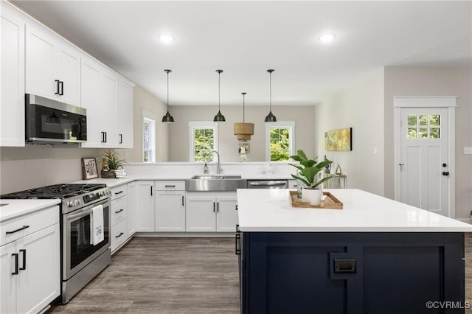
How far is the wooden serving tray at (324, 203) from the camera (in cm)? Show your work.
Edge pixels: (291, 200), (342, 203)
True size ~ 35.3 cm
Apparent size = sqrt((342 - 291)**2 + (203 - 200)**2) = 51 px
Focal length ~ 290 px
Depth = focal length * true size / apparent size = 290 * 35.3 / 51 = 200.7 cm
